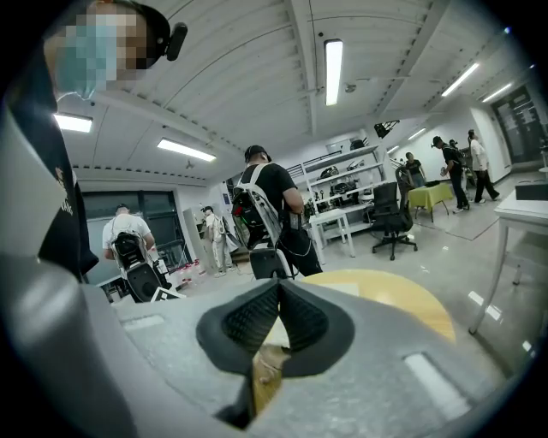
- distance from camera to pixel x=212, y=183?
(1) 4.30 m
(2) 9.28 m
- (1) 4.30 m
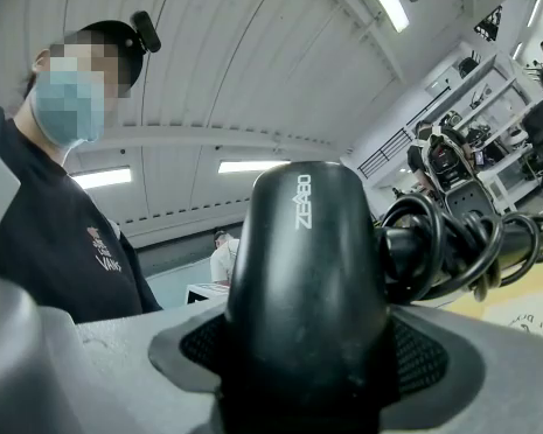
- distance from camera to pixel x=251, y=166?
(1) 0.97 m
(2) 2.55 m
(3) 1.57 m
(4) 4.13 m
- (2) 2.55 m
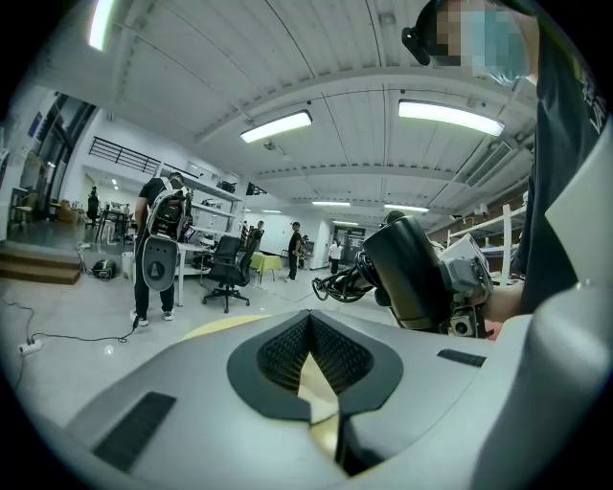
- distance from camera to pixel x=285, y=225?
(1) 12.47 m
(2) 8.68 m
(3) 17.91 m
(4) 6.04 m
- (4) 6.04 m
